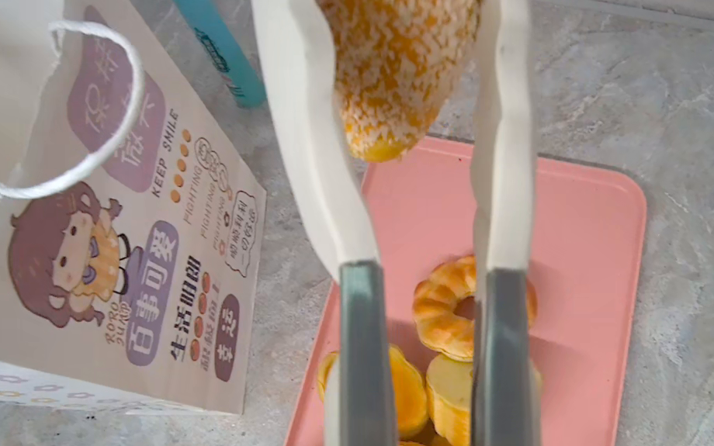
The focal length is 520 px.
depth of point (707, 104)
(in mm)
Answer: 489 mm
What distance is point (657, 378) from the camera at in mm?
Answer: 401 mm
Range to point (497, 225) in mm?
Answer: 85 mm
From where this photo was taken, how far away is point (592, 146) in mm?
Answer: 500 mm
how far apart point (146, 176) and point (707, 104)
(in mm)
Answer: 501 mm
